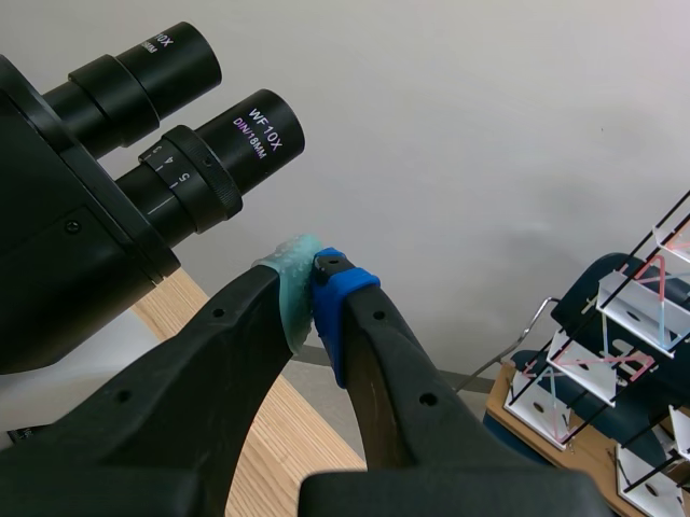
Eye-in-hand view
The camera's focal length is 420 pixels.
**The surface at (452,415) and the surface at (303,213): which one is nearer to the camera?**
surface at (452,415)

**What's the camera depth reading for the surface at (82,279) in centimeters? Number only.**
12.0

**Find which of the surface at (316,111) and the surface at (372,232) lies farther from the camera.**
surface at (372,232)

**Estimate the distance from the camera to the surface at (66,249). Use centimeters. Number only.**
11.7

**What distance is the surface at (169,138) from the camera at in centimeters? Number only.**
14.4

